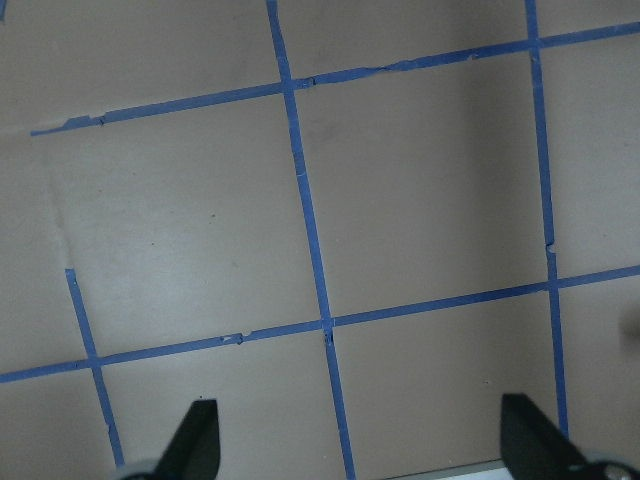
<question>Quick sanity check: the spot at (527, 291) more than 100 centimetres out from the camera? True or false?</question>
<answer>False.</answer>
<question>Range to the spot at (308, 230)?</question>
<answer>Approx. 47.0 centimetres.</answer>
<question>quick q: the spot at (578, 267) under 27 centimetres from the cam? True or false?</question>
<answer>False.</answer>
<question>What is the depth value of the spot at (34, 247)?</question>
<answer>Approx. 46.5 centimetres.</answer>
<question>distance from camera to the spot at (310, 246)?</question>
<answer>Approx. 47.3 centimetres.</answer>
